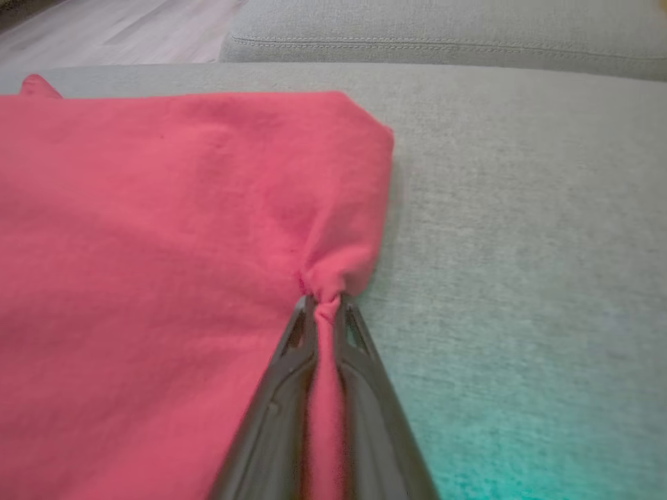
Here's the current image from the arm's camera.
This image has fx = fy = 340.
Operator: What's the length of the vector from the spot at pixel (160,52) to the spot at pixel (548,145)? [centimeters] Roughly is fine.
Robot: 150cm.
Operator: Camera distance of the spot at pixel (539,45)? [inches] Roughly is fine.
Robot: 14in.
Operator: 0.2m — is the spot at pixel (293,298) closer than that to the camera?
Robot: Yes.
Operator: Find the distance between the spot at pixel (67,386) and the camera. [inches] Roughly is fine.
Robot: 3in.
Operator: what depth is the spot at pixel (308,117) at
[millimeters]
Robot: 128mm.
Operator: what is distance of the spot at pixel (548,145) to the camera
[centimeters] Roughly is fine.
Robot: 16cm.
